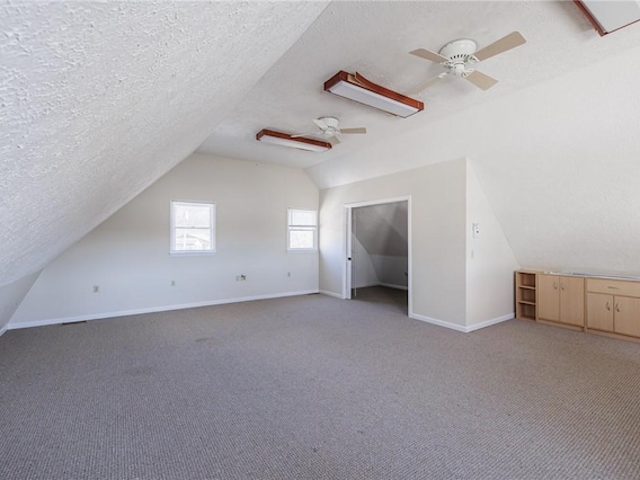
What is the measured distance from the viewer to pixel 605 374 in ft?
9.97

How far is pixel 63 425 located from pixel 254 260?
4.50 metres

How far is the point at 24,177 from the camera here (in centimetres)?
87

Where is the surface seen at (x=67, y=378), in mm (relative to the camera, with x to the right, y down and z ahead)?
(-2378, 1300, 3135)

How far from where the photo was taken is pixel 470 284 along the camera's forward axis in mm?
4427

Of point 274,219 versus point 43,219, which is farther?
point 274,219

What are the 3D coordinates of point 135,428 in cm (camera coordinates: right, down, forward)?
(-127, 131, 229)

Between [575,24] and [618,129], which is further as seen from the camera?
[618,129]

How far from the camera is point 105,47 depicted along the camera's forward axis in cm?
59

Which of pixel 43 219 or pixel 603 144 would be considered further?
pixel 603 144

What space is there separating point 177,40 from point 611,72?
3.62 metres

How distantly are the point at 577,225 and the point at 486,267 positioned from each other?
124cm

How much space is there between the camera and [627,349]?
12.2 feet

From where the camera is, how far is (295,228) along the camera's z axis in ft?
24.0

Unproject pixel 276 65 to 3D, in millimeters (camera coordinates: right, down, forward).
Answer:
(-389, -1576, 2941)

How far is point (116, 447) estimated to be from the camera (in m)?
2.09

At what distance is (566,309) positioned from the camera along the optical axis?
4.58 m

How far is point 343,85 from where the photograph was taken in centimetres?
293

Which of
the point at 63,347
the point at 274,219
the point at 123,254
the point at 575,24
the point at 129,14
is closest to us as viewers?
the point at 129,14

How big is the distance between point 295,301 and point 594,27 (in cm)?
566

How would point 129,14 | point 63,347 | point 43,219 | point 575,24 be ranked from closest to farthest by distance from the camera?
point 129,14, point 43,219, point 575,24, point 63,347

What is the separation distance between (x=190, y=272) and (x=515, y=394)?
17.5ft

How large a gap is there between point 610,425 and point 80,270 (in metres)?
6.58
